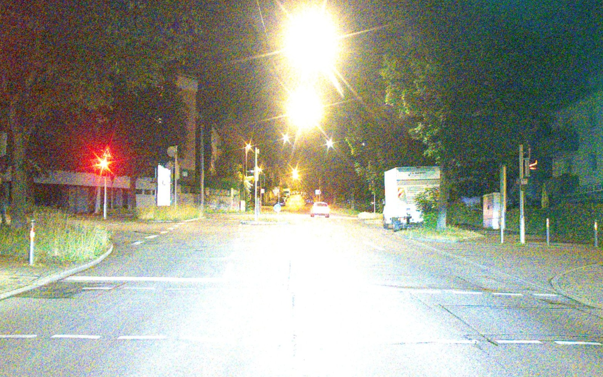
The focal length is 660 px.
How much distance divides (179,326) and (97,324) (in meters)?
1.01

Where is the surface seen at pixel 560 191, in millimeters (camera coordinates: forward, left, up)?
(43609, -17159, -208)

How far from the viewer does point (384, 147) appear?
150ft

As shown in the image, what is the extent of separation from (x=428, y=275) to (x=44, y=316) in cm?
805

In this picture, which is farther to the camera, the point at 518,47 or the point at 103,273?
the point at 518,47

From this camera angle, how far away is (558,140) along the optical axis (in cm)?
4406

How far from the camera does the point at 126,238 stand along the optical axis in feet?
78.7

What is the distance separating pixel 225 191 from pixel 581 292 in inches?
2453

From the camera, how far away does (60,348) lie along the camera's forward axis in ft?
22.5

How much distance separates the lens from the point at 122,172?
53.3m

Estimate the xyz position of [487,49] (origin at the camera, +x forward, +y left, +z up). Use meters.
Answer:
(24.50, -6.90, 4.89)

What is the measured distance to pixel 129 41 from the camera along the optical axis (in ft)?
64.7

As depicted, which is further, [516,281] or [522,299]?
[516,281]

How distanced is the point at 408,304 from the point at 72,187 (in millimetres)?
56179

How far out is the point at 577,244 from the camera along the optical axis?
22433 mm

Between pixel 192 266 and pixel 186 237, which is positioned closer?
pixel 192 266

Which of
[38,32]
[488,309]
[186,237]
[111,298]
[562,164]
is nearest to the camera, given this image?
[488,309]

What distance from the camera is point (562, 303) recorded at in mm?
10273

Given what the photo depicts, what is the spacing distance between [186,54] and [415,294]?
574 inches

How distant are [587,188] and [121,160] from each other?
31.6 m

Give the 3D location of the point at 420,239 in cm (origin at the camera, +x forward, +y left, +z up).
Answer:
(2606, -469, -194)

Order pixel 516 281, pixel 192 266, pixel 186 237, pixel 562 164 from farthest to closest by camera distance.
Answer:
pixel 562 164 > pixel 186 237 > pixel 192 266 > pixel 516 281

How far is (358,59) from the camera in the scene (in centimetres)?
4274
